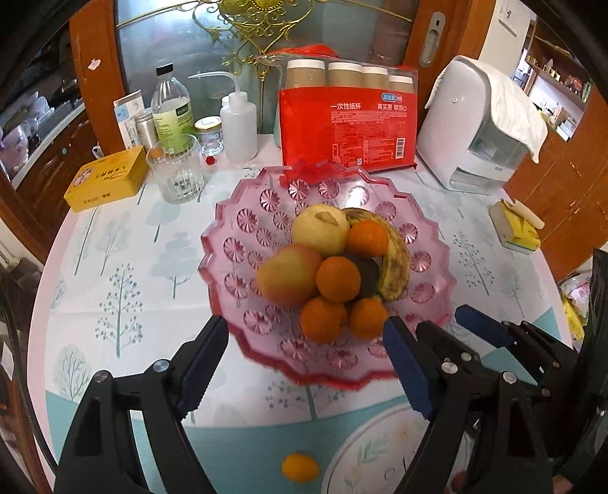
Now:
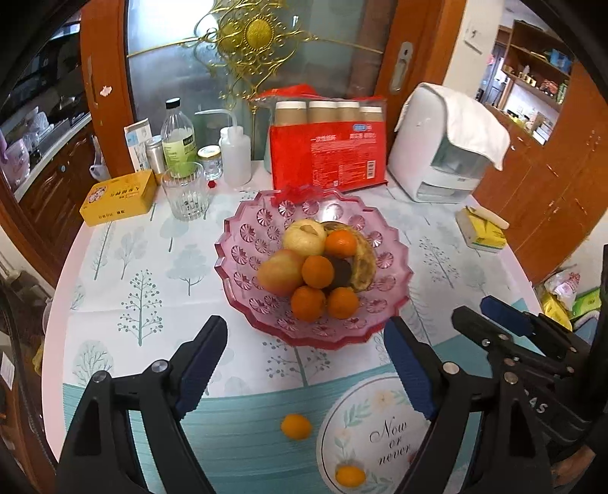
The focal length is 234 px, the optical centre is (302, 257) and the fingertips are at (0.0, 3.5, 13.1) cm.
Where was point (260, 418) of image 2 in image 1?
[256, 455]
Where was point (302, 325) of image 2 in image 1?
[314, 349]
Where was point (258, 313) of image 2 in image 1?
[254, 334]
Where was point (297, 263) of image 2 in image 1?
[310, 265]
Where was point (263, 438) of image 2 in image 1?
[259, 478]
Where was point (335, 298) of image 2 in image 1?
[359, 312]
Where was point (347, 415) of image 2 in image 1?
[361, 452]
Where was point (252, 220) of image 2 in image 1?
[254, 203]
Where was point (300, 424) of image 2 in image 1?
[305, 466]
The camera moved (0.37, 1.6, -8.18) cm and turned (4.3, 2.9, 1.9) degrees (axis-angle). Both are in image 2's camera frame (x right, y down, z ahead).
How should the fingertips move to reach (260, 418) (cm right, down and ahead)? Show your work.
Match in image 1: (256, 455)
Lens distortion: too large to triangulate
Depth ≈ 23.6 cm
Right of the camera ≈ -5.2 cm
Down from the camera ≈ 19.8 cm
Offset = (right, down, depth) - fingertips = (-5.2, 19.8, 23.6) - (0.0, 3.5, 13.1) = (-5.2, 16.3, 10.5) cm
If I closed now, would that point be between the fingertips? no
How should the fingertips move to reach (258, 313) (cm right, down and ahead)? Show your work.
Match in image 1: (254, 334)
Lens distortion: small
Corrected for the turn = (254, 334) rotated by (-4.3, -2.9, -1.9) degrees = (243, 357)
Shift in y = 357 - 313 = 44 px
Pixels from centre = 357 - 257 = 100 px
Depth = (focal length · move down - pixels from centre · move ahead) / shift = (234 · 1.6 - 100 · (-8.18)) / 44 = (374.4 - (-818)) / 44 = 1192.4 / 44 = 27.1 cm
Right of the camera ≈ -5.2 cm
Down from the camera ≈ 6.6 cm
Offset = (right, down, depth) - fingertips = (-5.2, 6.6, 27.1) - (0.0, 3.5, 13.1) = (-5.2, 3.1, 14.0) cm
If I closed now, would that point be between the fingertips? no
